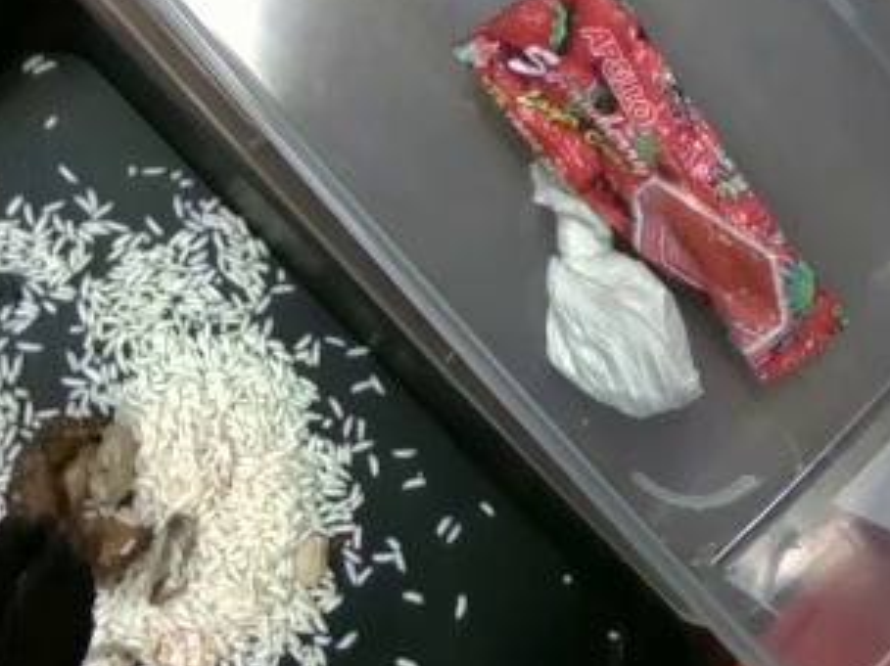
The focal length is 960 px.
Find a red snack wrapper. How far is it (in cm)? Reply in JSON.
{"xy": [565, 60], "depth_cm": 28.0}
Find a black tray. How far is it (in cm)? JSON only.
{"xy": [565, 652], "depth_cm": 27.7}
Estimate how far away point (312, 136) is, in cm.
28.2
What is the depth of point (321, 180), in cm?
18.6
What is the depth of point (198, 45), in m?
0.23
